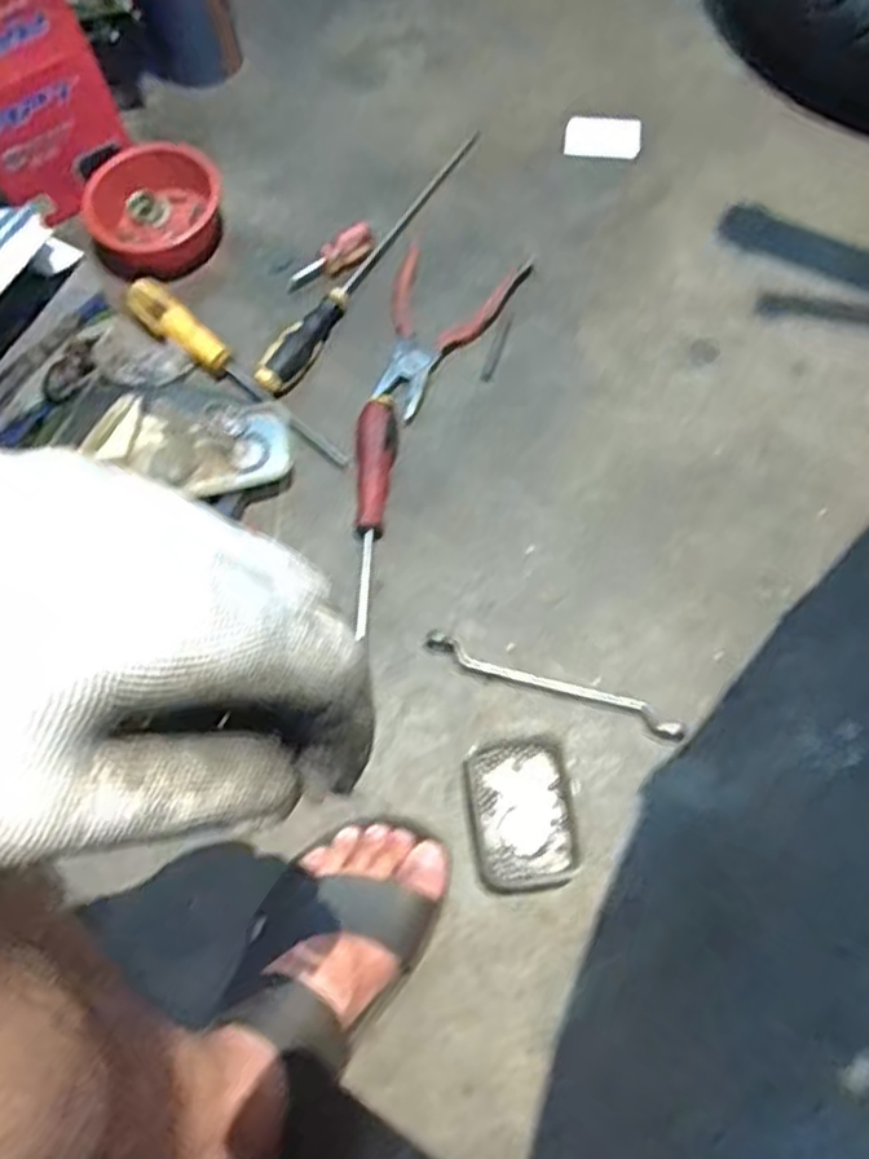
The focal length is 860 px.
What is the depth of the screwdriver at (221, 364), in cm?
71.3
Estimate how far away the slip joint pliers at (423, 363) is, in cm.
74.8
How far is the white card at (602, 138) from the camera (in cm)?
82.3
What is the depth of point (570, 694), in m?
0.616
